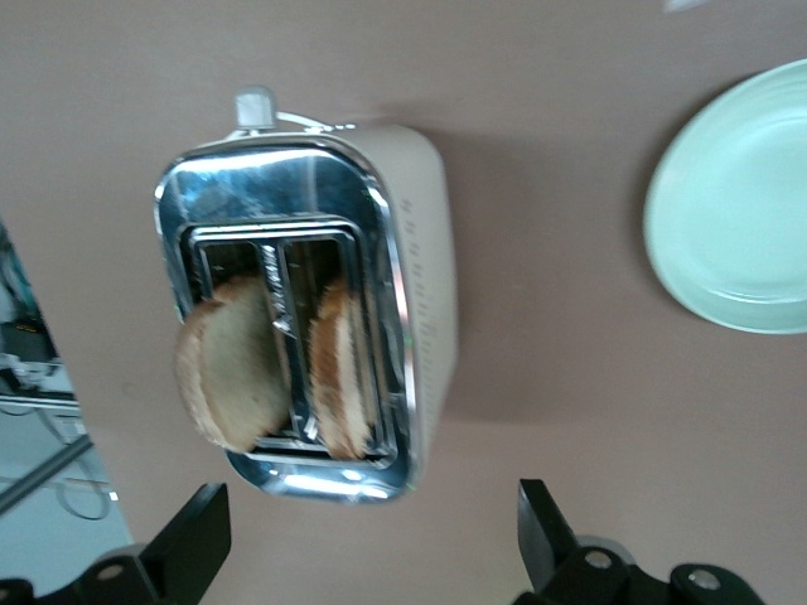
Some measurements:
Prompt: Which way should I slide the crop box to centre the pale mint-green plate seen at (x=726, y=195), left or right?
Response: Right.

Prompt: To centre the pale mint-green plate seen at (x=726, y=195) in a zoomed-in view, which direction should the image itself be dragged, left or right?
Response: Left.

